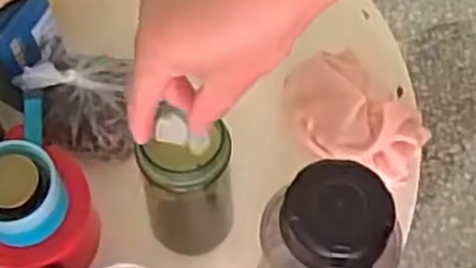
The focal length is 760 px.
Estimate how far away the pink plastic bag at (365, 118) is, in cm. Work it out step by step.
Opposite edges: (294, 70), (413, 171)
Actual size ≈ 13.6 cm
Size in pixels = √((413 − 294)² + (171 − 70)²) = 156 px
Depth = focal length × actual size ÷ size in pixels = 760 × 13.6 ÷ 156 = 66.3 cm
